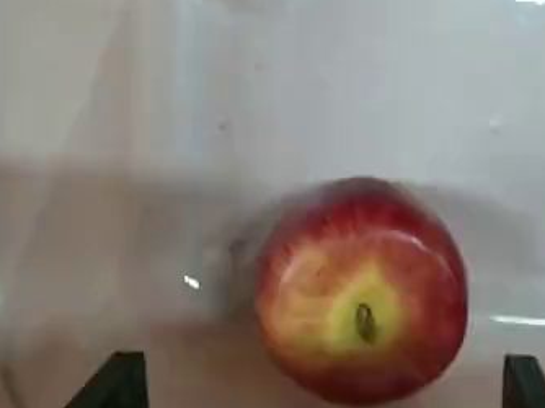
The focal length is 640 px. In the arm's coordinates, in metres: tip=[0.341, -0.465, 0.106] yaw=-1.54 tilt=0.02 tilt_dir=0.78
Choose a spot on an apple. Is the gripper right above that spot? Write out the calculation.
Apple: pixel (364, 291)
Going straight down, the gripper lands at: (340, 303)
Error right in the picture ≈ 0.007 m
Error up in the picture ≈ 0.004 m
Picture right, in the arm's axes = (cos(yaw), sin(yaw)) = (cos(-1.54), sin(-1.54)) = (0.031, -1.000)
Picture up, in the arm's axes = (-sin(yaw), cos(yaw)) = (1.000, 0.031)
Move = error right × picture right + error up × picture up = 0.007 × (0.031, -1.000) + 0.004 × (1.000, 0.031) = (0.004, -0.007) m
Target = tip + move = (0.341, -0.465) + (0.004, -0.007) = (0.345, -0.472) m
Length of the move = √(0.004² + (-0.007)²) = 0.008 m
Lined up (within 0.02 m)? 0.008 < 0.02, so yes
